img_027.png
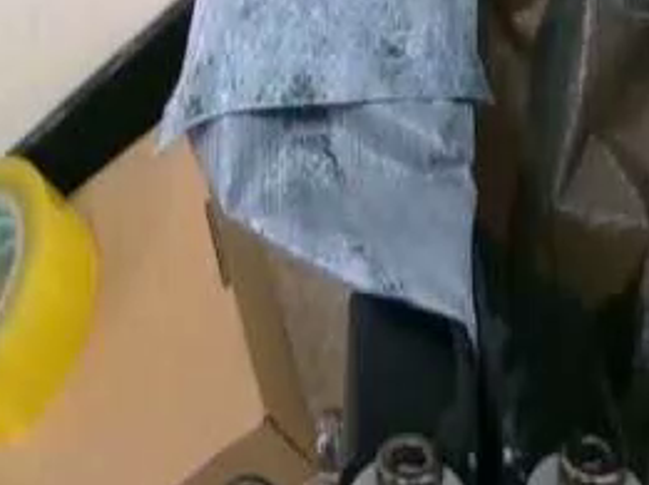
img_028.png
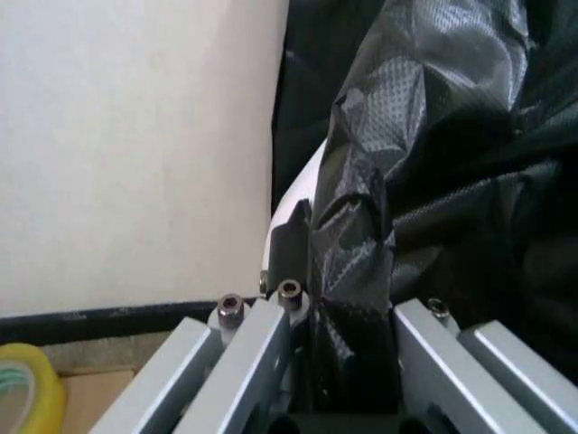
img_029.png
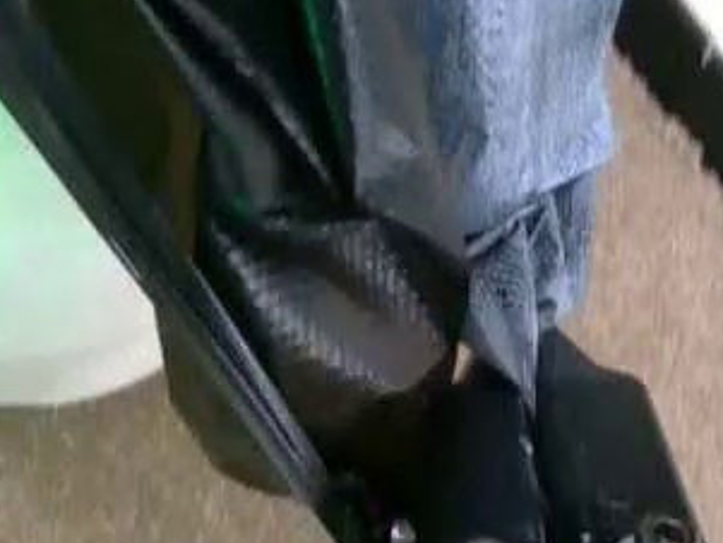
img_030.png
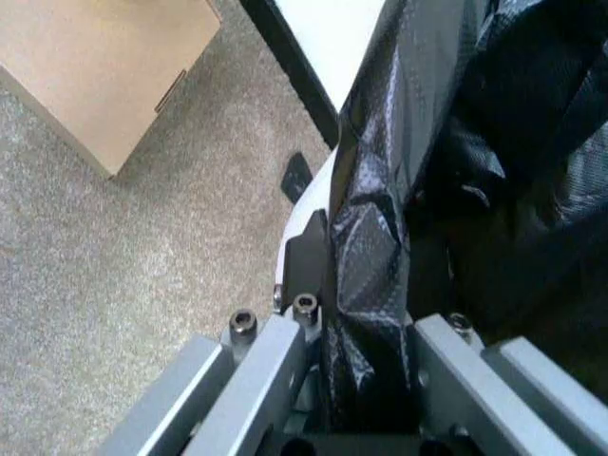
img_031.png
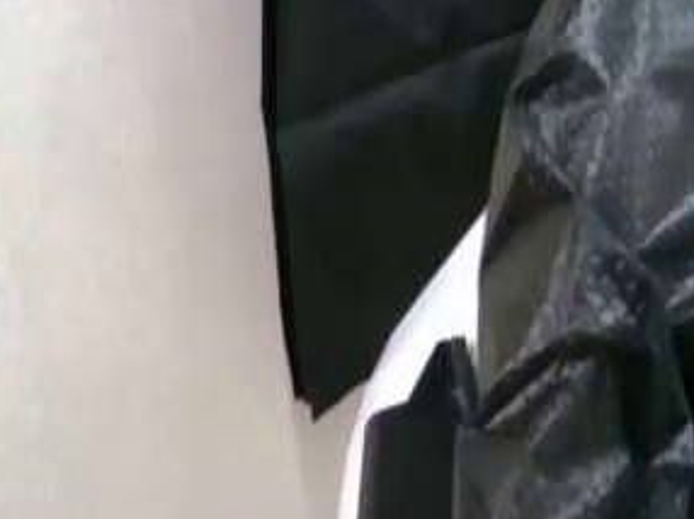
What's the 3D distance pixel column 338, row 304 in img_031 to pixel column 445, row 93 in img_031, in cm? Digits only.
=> 8.8
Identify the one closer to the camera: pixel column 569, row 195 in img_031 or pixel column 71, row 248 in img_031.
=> pixel column 569, row 195 in img_031
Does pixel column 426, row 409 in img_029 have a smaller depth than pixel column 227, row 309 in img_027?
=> yes
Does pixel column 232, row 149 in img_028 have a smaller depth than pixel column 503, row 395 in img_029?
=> no
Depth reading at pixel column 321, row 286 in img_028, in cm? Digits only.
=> 8.6
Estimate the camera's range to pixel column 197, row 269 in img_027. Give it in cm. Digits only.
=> 43.0
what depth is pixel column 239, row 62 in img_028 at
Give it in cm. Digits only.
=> 30.9
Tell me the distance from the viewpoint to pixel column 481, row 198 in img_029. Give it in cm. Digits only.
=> 10.7
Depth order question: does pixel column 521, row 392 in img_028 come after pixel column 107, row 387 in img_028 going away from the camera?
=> no
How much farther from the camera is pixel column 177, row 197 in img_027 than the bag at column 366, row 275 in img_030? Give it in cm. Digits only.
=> 37.3
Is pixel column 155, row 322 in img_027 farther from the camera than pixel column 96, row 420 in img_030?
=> yes
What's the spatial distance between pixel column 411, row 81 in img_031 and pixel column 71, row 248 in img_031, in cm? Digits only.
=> 17.7
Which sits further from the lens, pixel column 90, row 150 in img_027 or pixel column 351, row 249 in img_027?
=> pixel column 90, row 150 in img_027
